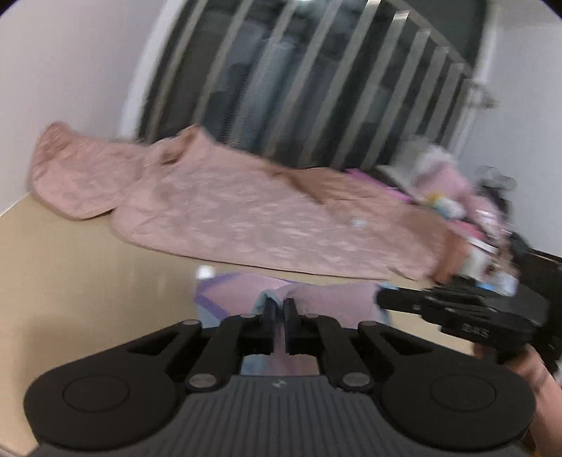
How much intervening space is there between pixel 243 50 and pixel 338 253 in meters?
0.717

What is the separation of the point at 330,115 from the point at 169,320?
97.5cm

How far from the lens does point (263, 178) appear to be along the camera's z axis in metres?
0.788

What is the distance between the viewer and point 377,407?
0.163ft

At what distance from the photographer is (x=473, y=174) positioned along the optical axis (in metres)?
1.038

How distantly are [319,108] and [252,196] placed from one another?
0.508m

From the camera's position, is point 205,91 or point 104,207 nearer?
point 104,207

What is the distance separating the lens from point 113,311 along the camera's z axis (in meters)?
0.202

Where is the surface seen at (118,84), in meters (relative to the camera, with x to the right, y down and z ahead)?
(-0.467, -0.448, 0.553)

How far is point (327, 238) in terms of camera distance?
21.58 inches

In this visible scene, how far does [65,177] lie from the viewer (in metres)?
0.334

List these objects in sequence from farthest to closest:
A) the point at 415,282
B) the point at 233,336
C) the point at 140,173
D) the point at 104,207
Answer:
the point at 415,282 → the point at 140,173 → the point at 104,207 → the point at 233,336

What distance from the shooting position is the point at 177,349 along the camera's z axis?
69mm

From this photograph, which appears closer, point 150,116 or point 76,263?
point 76,263

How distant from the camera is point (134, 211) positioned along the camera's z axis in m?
0.335

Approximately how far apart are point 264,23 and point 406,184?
2.503 ft

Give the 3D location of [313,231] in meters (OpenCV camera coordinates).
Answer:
(0.069, -0.017, 0.554)

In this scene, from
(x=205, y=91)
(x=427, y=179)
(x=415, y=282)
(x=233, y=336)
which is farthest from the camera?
(x=427, y=179)

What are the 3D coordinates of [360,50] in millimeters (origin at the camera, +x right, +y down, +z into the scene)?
(323, -767, 829)

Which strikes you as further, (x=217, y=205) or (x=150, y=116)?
(x=150, y=116)

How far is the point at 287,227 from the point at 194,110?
52.6 cm

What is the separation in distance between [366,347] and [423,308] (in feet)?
0.546

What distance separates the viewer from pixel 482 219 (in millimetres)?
713
